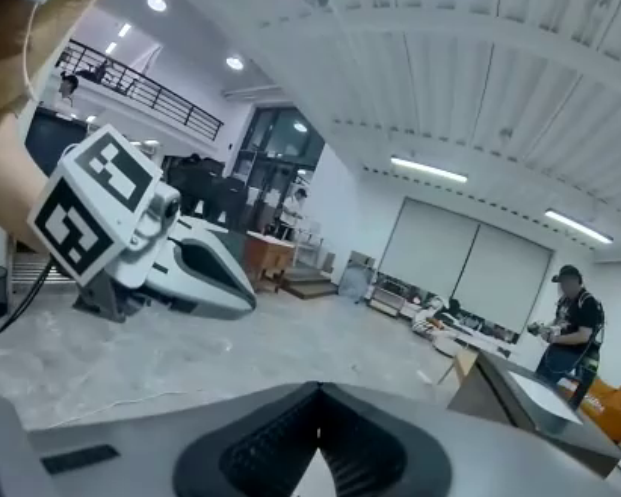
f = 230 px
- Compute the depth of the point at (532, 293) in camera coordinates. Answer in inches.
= 135.8
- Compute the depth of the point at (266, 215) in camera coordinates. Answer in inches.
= 279.3
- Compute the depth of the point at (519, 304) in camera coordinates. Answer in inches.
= 140.7
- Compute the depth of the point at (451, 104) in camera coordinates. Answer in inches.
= 81.1
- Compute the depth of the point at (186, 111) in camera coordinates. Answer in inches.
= 279.3
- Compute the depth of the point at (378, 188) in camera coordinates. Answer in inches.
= 206.2
